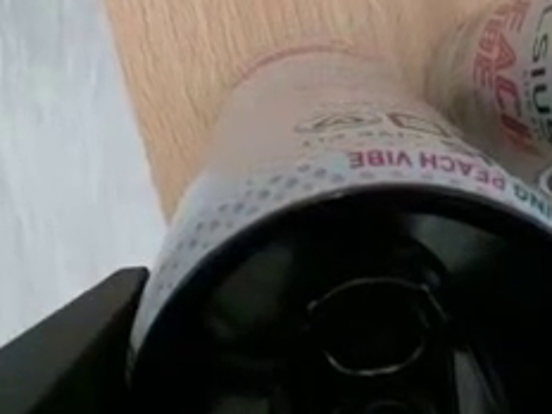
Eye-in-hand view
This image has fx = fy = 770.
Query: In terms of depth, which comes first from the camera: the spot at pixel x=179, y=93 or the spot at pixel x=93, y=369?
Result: The spot at pixel x=93, y=369, it seems.
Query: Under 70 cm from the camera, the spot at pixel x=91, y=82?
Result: yes
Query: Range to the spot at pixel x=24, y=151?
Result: Roughly 37.8 cm.
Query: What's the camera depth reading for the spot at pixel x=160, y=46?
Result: Its depth is about 22.8 cm.
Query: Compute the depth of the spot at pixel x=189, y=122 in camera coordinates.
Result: Roughly 23.0 cm.
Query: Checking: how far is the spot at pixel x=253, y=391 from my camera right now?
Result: 8.8 cm, roughly.
